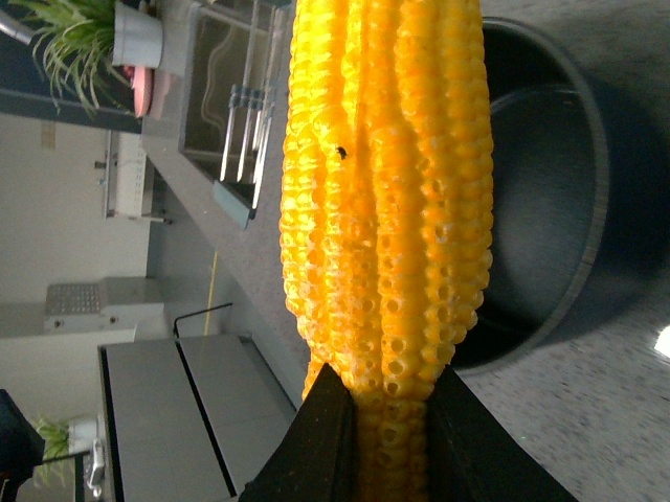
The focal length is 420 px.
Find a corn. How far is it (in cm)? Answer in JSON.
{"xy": [387, 220], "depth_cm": 7.7}
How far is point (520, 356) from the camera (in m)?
0.160
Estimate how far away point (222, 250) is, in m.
0.734
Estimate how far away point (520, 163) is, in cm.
24.8
